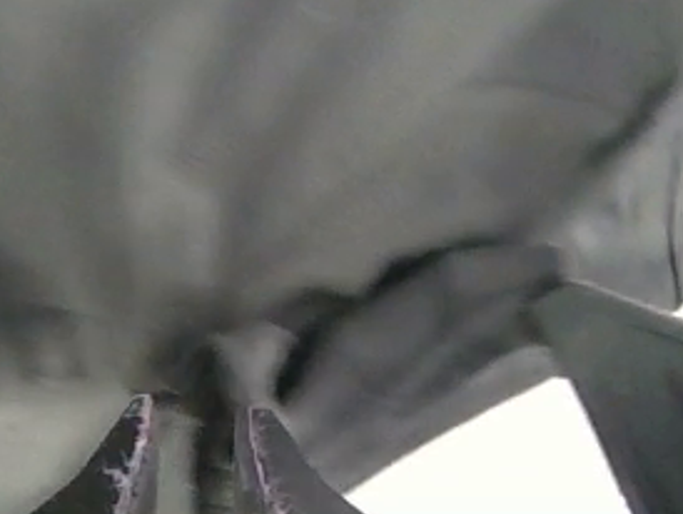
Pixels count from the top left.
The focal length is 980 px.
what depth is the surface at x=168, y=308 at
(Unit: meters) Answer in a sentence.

The range from the camera to the surface at x=168, y=308 is 0.171 m.

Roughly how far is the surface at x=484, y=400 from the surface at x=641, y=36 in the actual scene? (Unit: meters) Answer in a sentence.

The distance from the surface at x=484, y=400 to the surface at x=641, y=36 is 0.116 m.

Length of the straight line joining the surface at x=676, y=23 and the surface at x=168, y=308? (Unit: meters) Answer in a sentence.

distance from the surface at x=676, y=23 to the surface at x=168, y=308 is roughly 0.151 m

